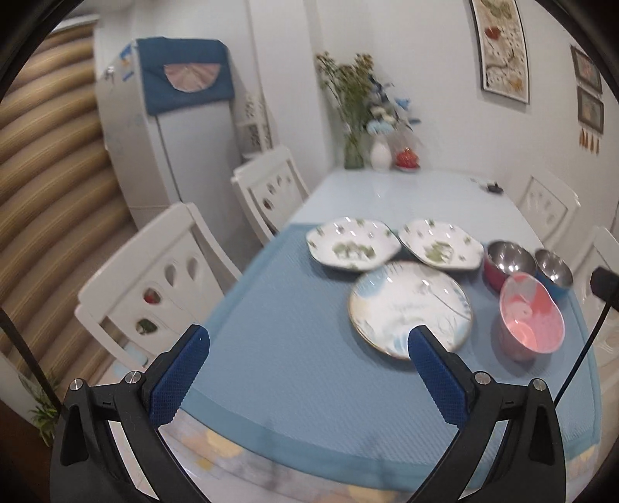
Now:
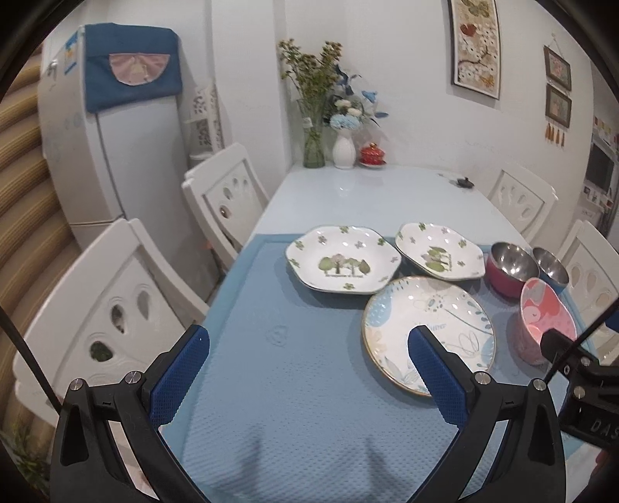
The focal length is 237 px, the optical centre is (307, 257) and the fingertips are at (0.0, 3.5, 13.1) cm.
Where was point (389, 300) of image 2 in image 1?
[382, 280]
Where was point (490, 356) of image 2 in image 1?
[462, 338]
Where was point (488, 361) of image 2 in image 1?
[459, 341]
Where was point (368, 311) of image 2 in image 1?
[359, 284]
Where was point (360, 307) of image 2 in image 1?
[354, 280]
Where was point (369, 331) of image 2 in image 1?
[356, 299]
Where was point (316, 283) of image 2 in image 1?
[327, 261]
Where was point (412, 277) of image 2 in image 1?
[406, 262]
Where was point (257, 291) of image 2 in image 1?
[281, 265]
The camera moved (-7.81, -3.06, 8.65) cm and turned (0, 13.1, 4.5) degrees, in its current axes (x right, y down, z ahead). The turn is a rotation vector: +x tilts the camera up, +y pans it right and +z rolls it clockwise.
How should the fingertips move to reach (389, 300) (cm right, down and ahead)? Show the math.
Same point in image 1: (382, 280)
Lens distortion: small
Without the rotation = (382, 280) rotated by (0, -13.1, -4.5) degrees = (327, 275)
Shift in x = 327 - 389 = -62 px
Pixels from centre = 327 - 307 = 20 px
Depth = (focal length * move right - pixels from centre * move ahead) / shift = (237 * (-7.81) - 20 * 8.65) / (-62) = (-1850.97 - 173) / (-62) = -2023.97 / (-62) = 32.6 cm
Right of the camera ≈ 12.0 cm
Down from the camera ≈ 6.4 cm
From the fingertips = (right, down, depth) - fingertips = (12.0, 6.4, 32.6) - (0.0, 3.5, 13.1) = (12.0, 2.9, 19.5) cm
Between the fingers? no
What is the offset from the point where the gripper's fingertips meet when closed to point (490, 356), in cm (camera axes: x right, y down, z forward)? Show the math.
Same point in image 1: (462, 338)
Lens distortion: too large to triangulate
Depth by eye ≈ 21.1 cm
Right of the camera ≈ 23.0 cm
Down from the camera ≈ 12.5 cm
From the fingertips = (right, down, depth) - fingertips = (23.0, 12.5, 21.1) - (0.0, 3.5, 13.1) = (23.0, 9.0, 8.0) cm
Between the fingers? no
